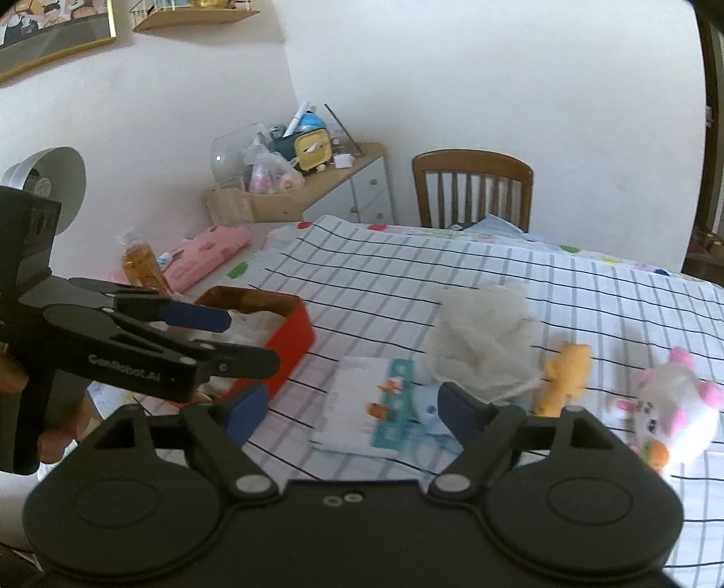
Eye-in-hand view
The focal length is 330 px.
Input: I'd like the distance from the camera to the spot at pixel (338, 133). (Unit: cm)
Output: 113.8 cm
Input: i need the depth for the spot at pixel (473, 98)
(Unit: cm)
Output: 94.2 cm
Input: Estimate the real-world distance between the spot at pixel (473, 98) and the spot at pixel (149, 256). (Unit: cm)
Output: 108.5 cm
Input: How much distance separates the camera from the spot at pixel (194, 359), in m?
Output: 0.137 m
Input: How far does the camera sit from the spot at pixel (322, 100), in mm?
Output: 1171 mm
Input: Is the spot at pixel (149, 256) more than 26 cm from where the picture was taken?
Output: Yes
